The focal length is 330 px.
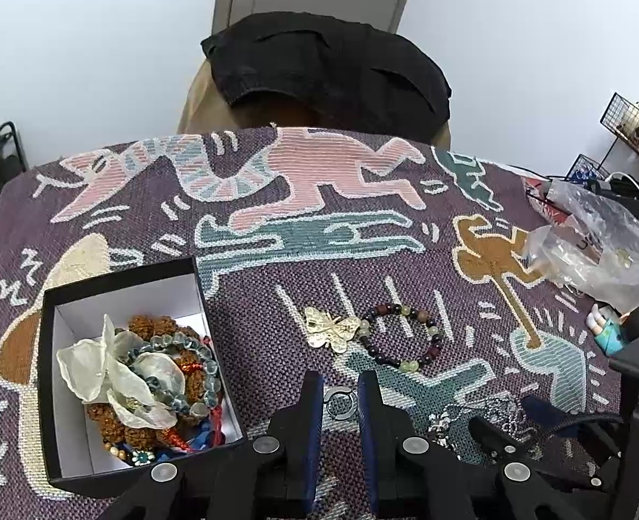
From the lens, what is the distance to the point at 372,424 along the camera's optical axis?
3.17 inches

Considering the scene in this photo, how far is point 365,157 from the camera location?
0.401 m

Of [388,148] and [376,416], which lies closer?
[376,416]

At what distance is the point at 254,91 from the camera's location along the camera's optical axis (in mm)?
459

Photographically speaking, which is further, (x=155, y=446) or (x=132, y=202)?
(x=132, y=202)

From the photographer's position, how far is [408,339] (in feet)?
0.809

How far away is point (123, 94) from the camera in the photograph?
3.948 feet

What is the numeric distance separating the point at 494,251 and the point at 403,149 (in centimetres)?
18.0

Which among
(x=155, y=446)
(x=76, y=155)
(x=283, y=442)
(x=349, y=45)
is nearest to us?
(x=283, y=442)

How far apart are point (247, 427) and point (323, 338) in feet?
0.270

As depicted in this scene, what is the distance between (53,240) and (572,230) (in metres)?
0.605

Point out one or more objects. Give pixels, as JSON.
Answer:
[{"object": "box", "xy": [65, 470]}, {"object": "small ring", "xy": [342, 401]}]

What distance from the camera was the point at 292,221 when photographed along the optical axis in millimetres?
318

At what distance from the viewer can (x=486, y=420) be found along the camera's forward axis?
7.51 inches

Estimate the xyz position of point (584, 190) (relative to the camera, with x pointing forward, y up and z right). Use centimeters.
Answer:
(37.9, 11.9, 39.6)

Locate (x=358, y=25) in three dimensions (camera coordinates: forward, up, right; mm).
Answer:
(552, 481, 71)

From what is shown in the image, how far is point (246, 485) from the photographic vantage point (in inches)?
2.30

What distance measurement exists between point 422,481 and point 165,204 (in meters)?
0.322
